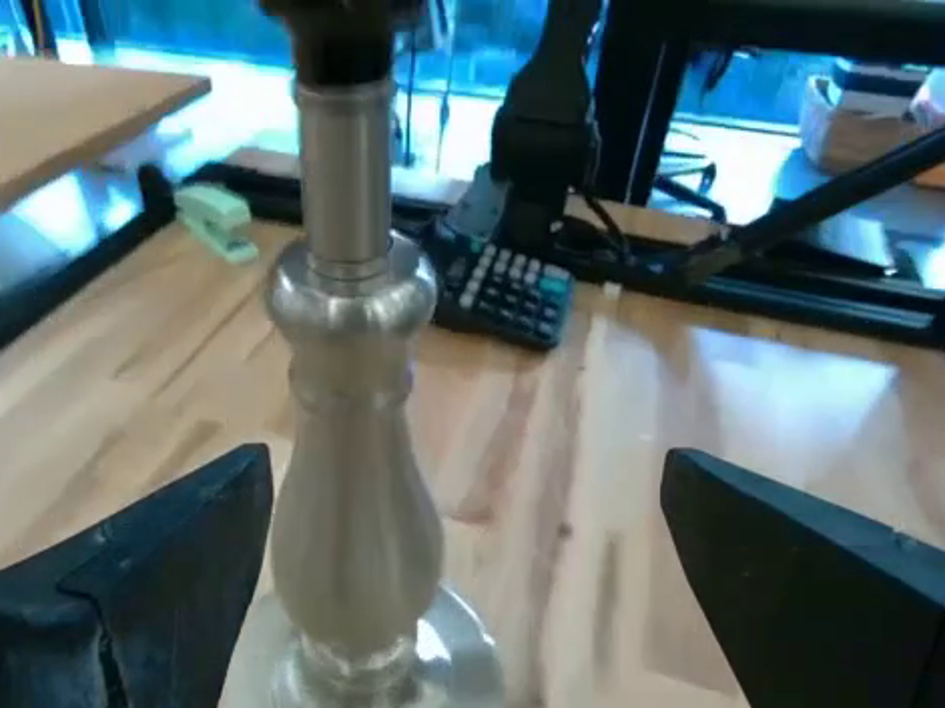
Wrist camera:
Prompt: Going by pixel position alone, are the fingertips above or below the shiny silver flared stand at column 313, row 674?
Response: above

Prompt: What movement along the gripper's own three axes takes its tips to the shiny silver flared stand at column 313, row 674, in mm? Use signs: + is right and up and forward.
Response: -48, -188, 142

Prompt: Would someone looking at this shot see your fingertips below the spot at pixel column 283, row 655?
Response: no

